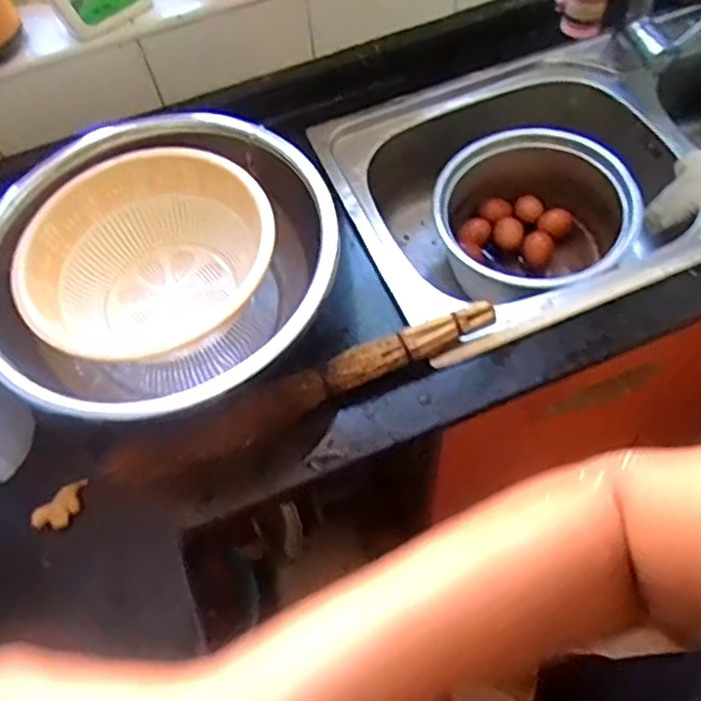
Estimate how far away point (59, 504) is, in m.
0.624
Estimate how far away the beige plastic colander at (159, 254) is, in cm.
71.8
